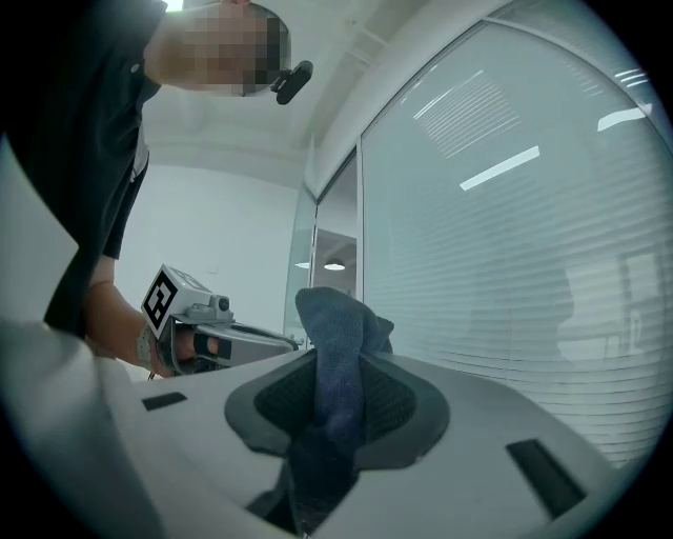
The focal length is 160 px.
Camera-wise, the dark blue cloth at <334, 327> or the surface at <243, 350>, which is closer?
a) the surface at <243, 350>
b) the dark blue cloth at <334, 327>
b)
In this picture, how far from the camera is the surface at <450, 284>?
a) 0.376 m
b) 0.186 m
a)
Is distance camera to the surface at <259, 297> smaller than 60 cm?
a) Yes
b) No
b)
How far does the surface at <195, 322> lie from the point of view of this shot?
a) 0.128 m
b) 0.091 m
a)
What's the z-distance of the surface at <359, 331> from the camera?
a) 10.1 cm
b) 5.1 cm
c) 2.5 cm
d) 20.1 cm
a)
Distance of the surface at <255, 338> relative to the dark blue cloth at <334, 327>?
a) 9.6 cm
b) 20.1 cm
a)
